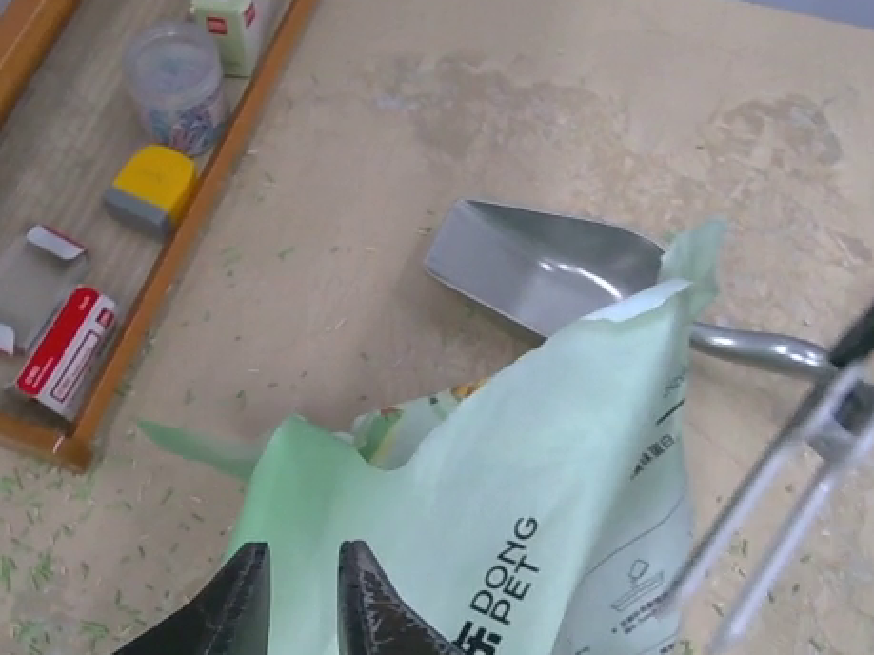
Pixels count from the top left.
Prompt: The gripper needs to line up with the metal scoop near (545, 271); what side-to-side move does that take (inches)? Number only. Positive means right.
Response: 5.0

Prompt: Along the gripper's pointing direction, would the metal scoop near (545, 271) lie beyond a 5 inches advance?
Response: yes

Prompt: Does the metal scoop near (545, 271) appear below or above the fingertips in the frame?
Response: above

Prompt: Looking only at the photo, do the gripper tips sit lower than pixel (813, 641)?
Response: no

